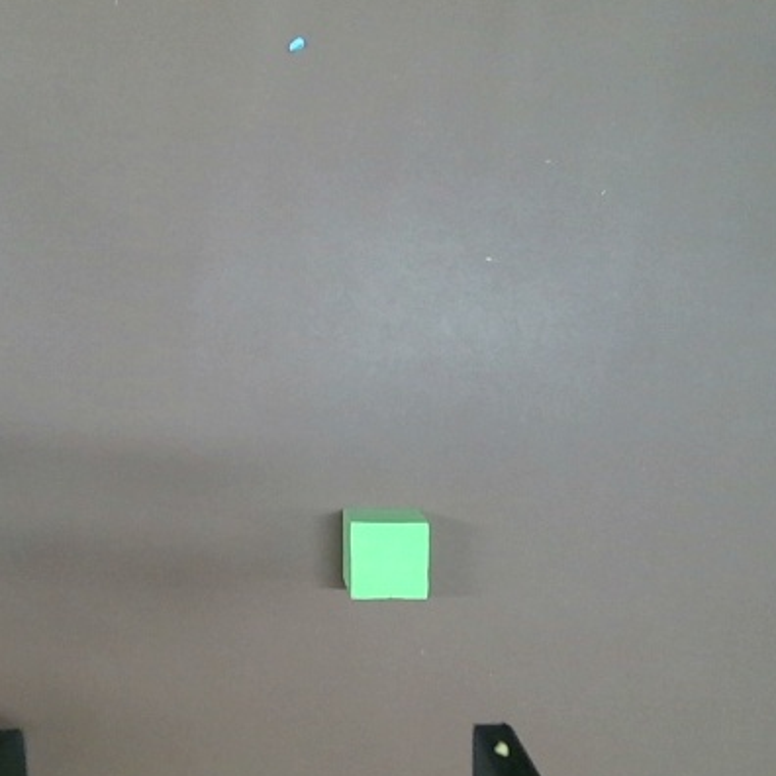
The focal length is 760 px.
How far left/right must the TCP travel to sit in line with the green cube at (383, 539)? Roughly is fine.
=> Right: 7 centimetres.
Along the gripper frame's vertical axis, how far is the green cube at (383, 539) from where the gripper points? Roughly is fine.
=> Down: 5 centimetres.
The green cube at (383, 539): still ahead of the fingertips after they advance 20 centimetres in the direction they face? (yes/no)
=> Yes.
